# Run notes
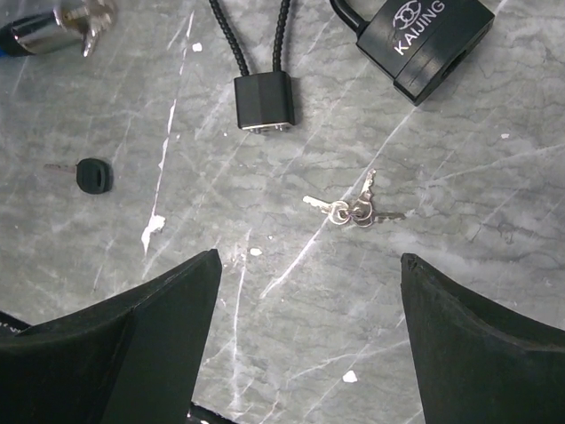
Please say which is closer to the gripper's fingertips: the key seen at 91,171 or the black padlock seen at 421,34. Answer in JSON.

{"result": "black padlock"}

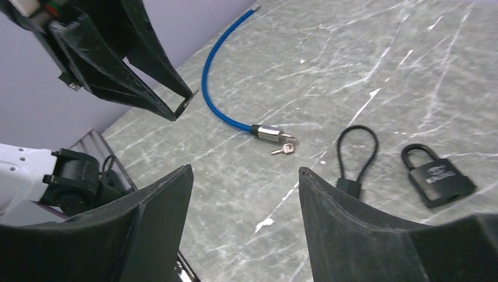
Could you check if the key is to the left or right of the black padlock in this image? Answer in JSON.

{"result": "left"}

